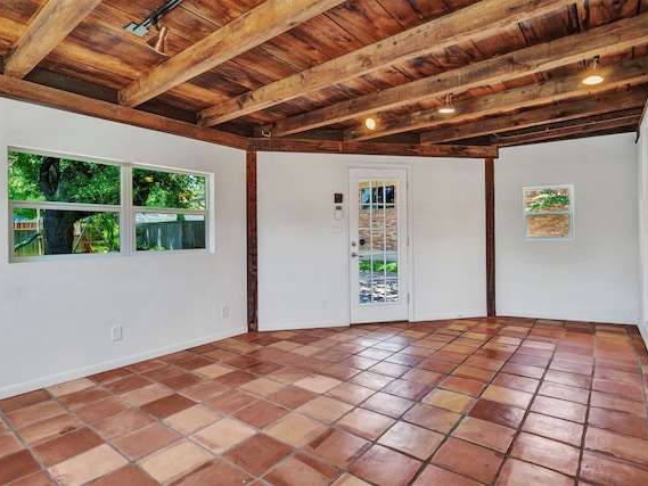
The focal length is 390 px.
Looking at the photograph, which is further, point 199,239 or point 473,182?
point 473,182

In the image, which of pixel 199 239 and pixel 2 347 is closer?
pixel 2 347

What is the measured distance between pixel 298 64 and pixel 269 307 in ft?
8.94

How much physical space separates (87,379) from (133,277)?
0.89m

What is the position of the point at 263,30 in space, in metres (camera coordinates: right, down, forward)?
(-0.33, -1.16, 2.11)

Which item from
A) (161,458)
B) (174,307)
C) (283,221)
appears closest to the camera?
(161,458)

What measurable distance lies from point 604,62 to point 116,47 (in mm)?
3517

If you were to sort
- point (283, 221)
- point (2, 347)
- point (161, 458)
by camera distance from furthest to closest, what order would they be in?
point (283, 221)
point (2, 347)
point (161, 458)

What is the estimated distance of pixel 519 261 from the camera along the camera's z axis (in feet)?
17.0

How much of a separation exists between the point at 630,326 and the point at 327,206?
3822mm

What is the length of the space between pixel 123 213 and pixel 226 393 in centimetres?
183

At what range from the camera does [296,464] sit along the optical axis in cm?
195

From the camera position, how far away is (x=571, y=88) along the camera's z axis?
10.6 feet

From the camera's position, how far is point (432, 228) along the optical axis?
5069 mm

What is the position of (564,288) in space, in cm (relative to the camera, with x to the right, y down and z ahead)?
(302, 57, 498)

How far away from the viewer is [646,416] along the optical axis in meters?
2.47

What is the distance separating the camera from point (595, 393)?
2814 mm

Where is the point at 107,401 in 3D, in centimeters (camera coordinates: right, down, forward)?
(-150, 110, 266)

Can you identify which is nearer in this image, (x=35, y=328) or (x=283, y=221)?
(x=35, y=328)

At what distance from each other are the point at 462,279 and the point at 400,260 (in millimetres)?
926

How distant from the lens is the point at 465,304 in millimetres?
5200

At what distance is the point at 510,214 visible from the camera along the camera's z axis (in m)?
5.20

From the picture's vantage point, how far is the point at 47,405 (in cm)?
258
